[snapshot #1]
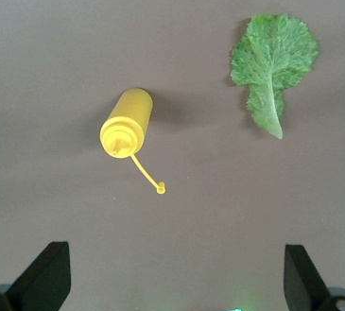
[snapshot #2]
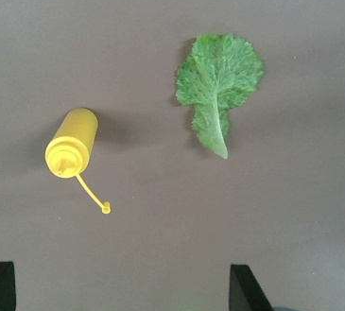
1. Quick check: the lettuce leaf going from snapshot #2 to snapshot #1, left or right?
Right
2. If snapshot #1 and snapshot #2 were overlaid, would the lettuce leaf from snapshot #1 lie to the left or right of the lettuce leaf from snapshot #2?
Right
